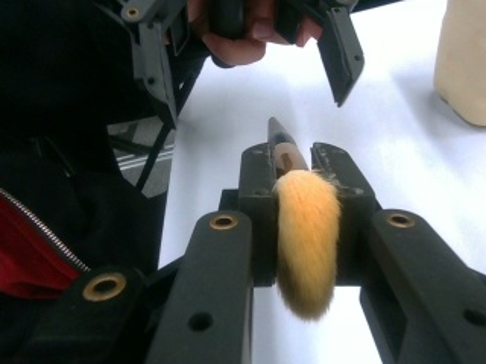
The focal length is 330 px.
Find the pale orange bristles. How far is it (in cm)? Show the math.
Position in the image: (307, 234)
Opposite edges: (307, 171), (309, 318)
Apparent span = sqrt((309 - 307)**2 + (318 - 171)**2) = 147 px
True span ~ 3.5 cm
Distance = focal length * true span / apparent span = 330 * 3.5 / 147 = 7.9 cm
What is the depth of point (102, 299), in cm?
5.5
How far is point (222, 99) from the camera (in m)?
0.40
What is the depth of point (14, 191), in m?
0.26
